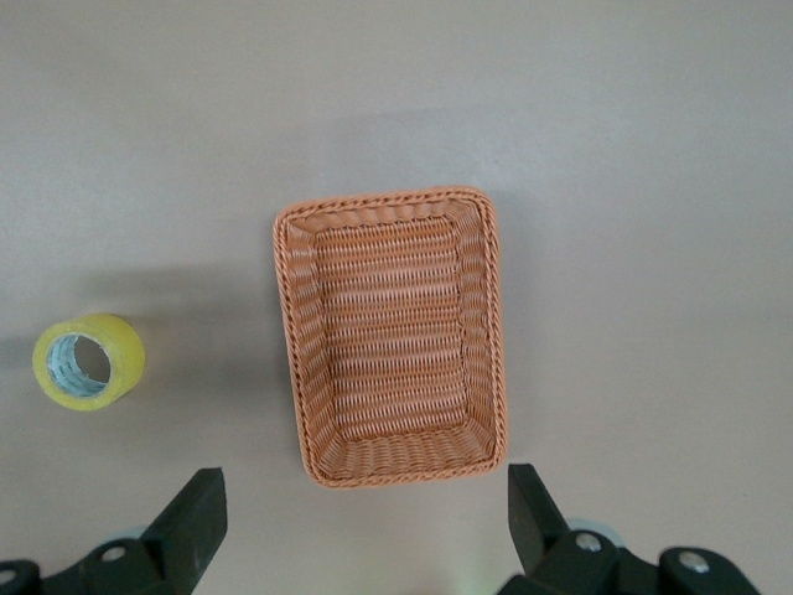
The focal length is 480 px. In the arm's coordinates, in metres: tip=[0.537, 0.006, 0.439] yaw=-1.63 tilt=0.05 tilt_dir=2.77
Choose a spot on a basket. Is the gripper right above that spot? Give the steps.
Basket: at (389, 275)
Where the gripper would land: (392, 290)
Gap right in the image: about -0.003 m
Gap up in the image: about 0.019 m
Image right, in the arm's axes = (cos(yaw), sin(yaw)) = (cos(-1.63), sin(-1.63)) = (-0.059, -0.998)
Image up, in the arm's axes = (-sin(yaw), cos(yaw)) = (0.998, -0.059)
Move = gap right * image right + gap up * image up = -0.003 * (-0.059, -0.998) + 0.019 * (0.998, -0.059) = (0.019, 0.002) m
New position = tip + move = (0.537, 0.006) + (0.019, 0.002) = (0.556, 0.008) m
Distance to move = sqrt(0.019^2 + 0.002^2) = 0.019 m
Lined up (within 0.02 m)? 0.019 < 0.02, so yes
